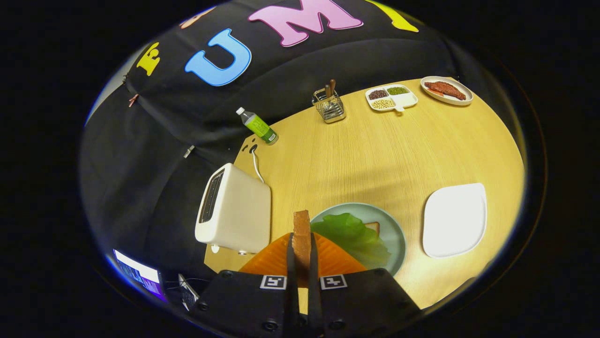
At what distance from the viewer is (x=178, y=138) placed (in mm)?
778

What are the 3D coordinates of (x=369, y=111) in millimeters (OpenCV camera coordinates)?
(199, -223, 405)

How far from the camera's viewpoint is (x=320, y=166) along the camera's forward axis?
1.340ft

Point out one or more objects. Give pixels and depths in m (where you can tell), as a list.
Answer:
- round plate (396,233): 0.207 m
- empty white tray (454,220)
- toaster (234,209): 0.286 m
- counter (375,154): 0.327 m
- leafy greens (351,236)

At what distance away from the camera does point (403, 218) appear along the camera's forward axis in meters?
0.221

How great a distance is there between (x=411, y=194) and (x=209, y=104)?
37.54 inches

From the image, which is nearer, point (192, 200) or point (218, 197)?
point (218, 197)

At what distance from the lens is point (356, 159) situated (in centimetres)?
35.1

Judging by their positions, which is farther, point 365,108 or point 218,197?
point 365,108

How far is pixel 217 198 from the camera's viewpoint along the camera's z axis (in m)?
0.274

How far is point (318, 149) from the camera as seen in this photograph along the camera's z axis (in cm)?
45.1

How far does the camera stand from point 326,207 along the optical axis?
33.1 cm

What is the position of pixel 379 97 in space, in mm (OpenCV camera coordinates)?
(238, -280, 387)

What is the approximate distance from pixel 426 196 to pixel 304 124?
0.506 m

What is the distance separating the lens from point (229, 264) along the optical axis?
373 mm

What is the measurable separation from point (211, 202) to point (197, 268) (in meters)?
0.855

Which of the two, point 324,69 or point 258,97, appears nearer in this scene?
point 324,69

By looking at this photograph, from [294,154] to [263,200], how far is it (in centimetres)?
20.8
